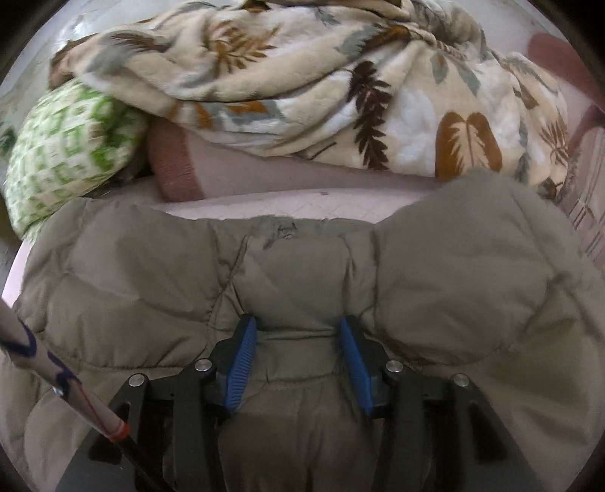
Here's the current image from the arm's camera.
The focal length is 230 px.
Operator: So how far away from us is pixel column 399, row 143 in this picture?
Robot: Roughly 9.9 inches from the viewpoint.
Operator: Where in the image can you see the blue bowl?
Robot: This photo doesn't show any blue bowl.
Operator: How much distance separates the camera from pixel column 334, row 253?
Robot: I'd say 5.0 inches.
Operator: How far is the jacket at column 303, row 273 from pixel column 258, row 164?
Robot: roughly 8.7 inches
